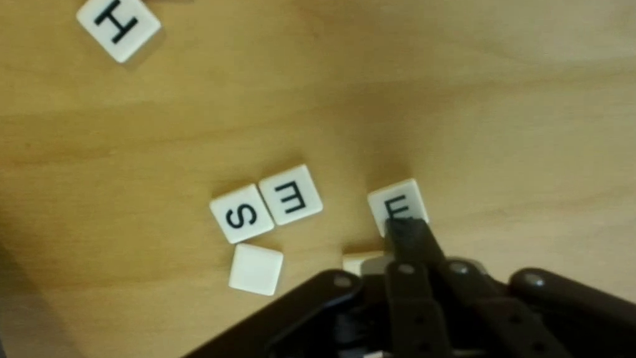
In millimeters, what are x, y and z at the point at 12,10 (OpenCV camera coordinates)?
(-97, -54, 150)

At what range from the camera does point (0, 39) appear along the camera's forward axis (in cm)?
15.3

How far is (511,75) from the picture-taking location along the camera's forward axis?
0.505 ft

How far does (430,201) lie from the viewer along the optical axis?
0.562 ft

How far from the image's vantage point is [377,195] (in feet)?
0.549

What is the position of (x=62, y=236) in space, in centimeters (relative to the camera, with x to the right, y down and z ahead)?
(-9.9, 2.2, 18.0)

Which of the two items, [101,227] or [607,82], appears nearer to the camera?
[607,82]

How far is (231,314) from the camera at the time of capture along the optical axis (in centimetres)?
19.2

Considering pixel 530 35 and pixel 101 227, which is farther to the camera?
pixel 101 227

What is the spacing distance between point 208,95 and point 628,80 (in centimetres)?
14.2

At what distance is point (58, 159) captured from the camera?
168mm

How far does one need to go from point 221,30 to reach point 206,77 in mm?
16

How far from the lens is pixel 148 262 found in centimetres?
18.3

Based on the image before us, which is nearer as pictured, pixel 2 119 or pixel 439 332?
pixel 439 332

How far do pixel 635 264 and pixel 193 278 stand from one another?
0.581 ft

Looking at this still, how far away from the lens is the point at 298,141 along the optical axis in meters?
0.164

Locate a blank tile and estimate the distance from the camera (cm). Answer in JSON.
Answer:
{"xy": [256, 270], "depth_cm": 17.8}

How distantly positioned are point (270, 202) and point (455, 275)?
0.073 metres

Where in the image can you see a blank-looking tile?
[359, 261]
